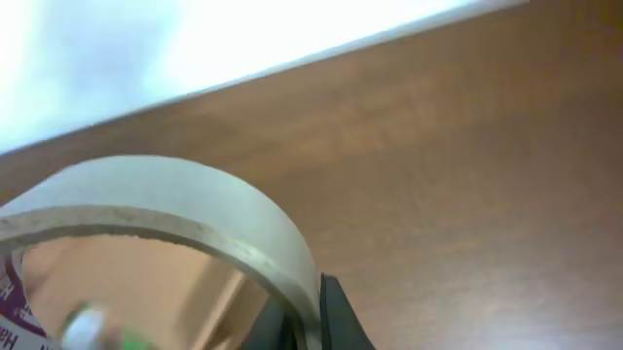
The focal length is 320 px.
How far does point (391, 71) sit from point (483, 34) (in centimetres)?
12.2

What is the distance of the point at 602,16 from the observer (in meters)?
0.376

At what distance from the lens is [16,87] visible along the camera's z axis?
0.363 m

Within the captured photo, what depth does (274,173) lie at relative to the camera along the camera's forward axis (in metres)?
0.415

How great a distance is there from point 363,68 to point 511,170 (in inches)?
8.62

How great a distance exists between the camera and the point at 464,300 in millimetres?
350

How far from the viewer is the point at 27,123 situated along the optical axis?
1.453 feet

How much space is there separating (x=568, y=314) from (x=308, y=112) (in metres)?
0.371

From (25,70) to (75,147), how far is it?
16.4cm

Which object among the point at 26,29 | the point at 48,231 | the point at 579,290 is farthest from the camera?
the point at 579,290

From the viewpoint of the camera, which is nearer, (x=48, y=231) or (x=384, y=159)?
(x=48, y=231)

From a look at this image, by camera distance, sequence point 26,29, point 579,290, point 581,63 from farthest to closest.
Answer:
point 581,63 → point 579,290 → point 26,29

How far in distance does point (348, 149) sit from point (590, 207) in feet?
0.900

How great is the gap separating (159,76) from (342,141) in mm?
249

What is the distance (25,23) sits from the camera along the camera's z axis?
0.283m

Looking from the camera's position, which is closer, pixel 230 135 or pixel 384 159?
pixel 384 159

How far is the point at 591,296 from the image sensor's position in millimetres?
330

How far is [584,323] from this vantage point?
32.7 centimetres

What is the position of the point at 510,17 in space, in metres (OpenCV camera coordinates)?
(0.255, -0.199, 0.395)

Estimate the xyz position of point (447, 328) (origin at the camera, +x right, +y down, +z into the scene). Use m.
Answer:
(0.154, 0.172, 0.349)

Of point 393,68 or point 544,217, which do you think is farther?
point 393,68

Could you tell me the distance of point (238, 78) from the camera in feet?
1.471

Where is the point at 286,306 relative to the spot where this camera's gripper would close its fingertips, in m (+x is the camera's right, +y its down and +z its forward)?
(-0.005, -0.003, -0.020)

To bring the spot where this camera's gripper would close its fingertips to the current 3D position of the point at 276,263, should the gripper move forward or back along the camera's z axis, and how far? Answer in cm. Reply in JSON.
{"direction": "back", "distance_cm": 2.4}

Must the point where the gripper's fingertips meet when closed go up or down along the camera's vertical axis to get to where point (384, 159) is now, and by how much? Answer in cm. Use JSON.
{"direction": "up", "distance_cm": 5.2}

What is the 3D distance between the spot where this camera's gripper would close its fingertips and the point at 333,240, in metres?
0.298

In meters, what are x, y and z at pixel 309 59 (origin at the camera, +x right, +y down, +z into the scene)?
(0.001, -0.157, 0.434)
